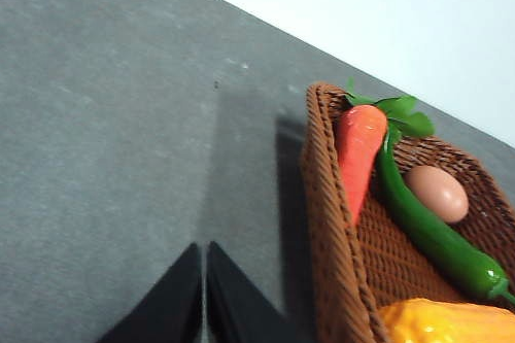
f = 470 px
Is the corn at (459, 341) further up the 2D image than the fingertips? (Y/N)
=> N
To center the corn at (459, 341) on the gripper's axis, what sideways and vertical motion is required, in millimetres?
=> 129 millimetres to the right; 108 millimetres down
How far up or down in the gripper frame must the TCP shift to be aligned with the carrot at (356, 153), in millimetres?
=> 69 millimetres down
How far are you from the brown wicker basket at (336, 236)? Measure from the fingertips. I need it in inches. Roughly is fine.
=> 6 inches
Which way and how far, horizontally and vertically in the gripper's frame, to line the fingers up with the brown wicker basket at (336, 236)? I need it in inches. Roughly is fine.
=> 3 inches to the right; 3 inches down
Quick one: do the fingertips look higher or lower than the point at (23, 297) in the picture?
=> higher
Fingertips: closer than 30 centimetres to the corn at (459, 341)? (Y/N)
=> Y
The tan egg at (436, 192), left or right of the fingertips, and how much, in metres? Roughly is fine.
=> 0.20 metres to the right
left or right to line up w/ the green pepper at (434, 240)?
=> right
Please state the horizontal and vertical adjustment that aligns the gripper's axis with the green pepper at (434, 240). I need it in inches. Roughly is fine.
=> 7 inches to the right; 5 inches down
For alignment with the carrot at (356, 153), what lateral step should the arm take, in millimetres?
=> 121 millimetres to the right
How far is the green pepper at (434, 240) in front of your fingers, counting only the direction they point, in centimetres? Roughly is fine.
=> 21 centimetres
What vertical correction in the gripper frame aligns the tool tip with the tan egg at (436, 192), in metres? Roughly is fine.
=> 0.11 metres down
